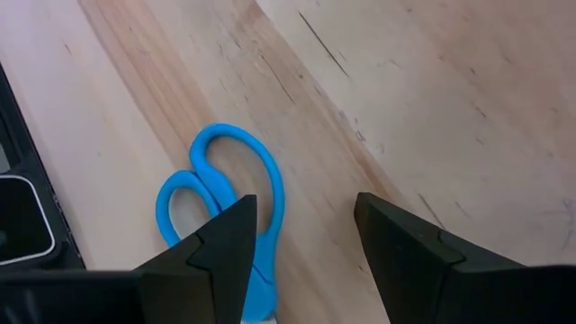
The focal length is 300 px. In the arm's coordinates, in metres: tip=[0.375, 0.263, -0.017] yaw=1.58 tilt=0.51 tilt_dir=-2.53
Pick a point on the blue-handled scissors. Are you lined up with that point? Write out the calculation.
Blue-handled scissors: pixel (204, 180)
Spot straight below the gripper: (314, 210)
Gap right in the image ≈ -0.036 m
Gap up in the image ≈ 0.011 m
Image right, in the arm's axes = (cos(yaw), sin(yaw)) = (cos(1.58), sin(1.58)) = (-0.009, 1.000)
Image up, in the arm's axes = (-sin(yaw), cos(yaw)) = (-1.000, -0.009)
Move = gap right × image right + gap up × image up = -0.036 × (-0.009, 1.000) + 0.011 × (-1.000, -0.009) = (-0.011, -0.036) m
Target = tip + move = (0.375, 0.263) + (-0.011, -0.036) = (0.364, 0.227) m
Length of the move = √((-0.011)² + (-0.036)²) = 0.038 m
Lined up (within 0.02 m)? 0.038 ≥ 0.02, so no
